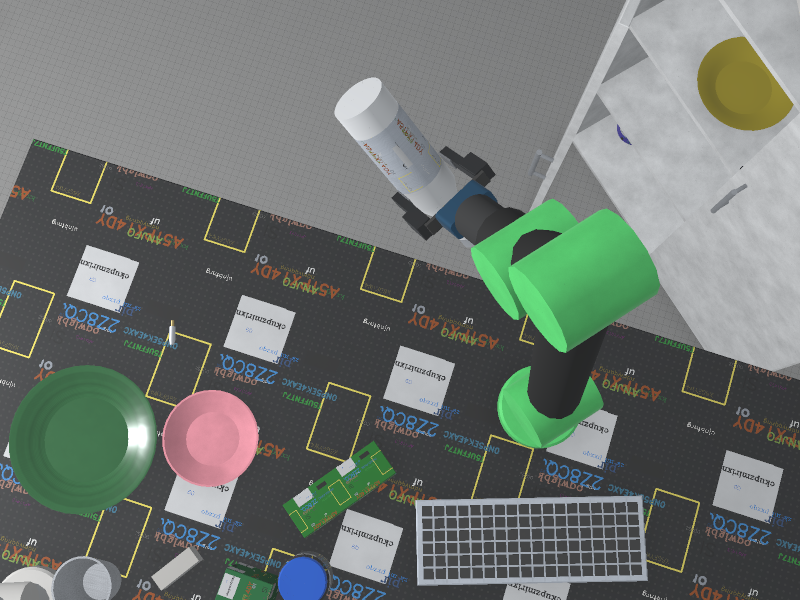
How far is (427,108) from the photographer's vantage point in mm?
2542

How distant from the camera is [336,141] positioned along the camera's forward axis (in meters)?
2.524

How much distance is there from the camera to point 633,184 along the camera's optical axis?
249.1cm

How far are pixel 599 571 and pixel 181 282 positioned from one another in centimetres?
81.5

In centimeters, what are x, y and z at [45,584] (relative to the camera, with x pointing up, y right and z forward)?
(-43.5, -54.2, 150.3)

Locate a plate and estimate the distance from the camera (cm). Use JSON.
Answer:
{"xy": [210, 438], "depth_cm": 157.6}

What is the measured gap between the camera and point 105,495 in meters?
1.548

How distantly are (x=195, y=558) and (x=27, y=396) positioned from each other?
0.376 m

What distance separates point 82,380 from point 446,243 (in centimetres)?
112.2

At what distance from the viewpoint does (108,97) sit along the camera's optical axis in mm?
2546

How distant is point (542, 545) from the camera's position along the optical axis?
1.533 metres

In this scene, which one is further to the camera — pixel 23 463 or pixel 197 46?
pixel 197 46

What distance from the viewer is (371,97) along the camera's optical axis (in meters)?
1.281

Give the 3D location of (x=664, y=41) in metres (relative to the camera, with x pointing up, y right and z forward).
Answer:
(0.496, 0.507, 1.886)

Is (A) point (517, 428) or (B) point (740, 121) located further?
(B) point (740, 121)

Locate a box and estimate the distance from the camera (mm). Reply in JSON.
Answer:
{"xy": [339, 489], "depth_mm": 1464}

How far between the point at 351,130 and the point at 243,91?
133.3cm

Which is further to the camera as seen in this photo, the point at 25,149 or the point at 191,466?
the point at 25,149

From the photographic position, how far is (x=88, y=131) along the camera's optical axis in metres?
2.528
